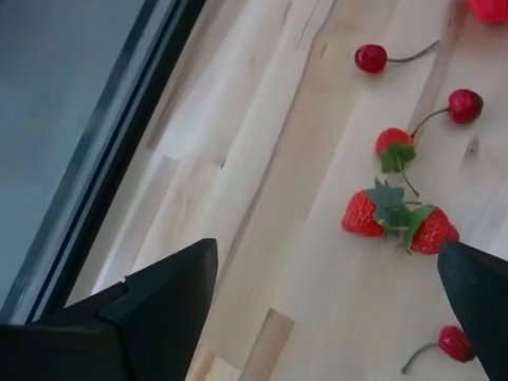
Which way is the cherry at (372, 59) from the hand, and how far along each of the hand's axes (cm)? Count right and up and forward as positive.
4.5, 6.3, 17.8
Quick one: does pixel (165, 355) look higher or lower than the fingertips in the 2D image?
lower
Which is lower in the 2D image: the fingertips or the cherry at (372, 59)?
the fingertips
